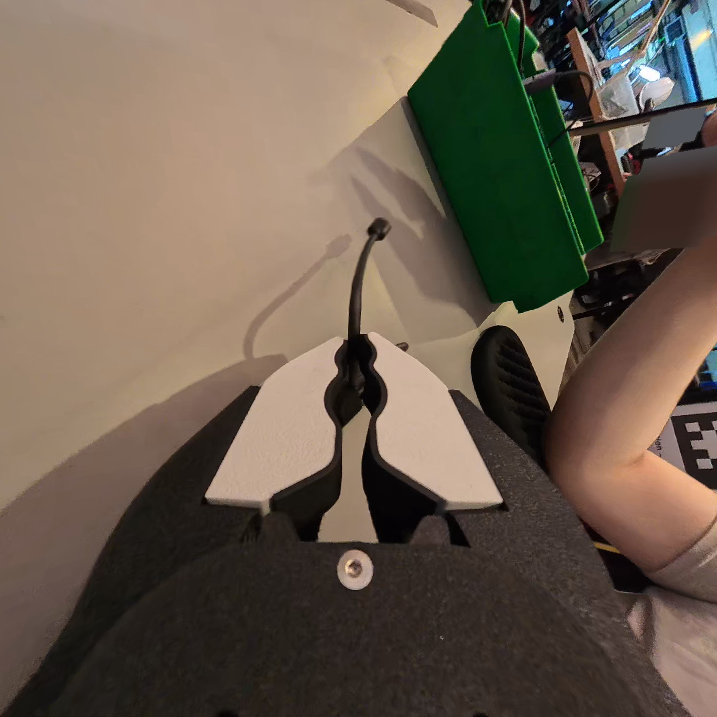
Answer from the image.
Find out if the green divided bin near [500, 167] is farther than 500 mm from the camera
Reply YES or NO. NO
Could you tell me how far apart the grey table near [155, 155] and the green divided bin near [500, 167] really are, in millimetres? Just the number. 309
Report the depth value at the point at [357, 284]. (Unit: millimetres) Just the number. 154
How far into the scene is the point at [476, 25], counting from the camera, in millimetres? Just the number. 272
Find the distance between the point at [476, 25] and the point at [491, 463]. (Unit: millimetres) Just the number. 390
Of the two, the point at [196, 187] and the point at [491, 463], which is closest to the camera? point at [491, 463]
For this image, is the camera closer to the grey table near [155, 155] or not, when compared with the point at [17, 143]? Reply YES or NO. NO
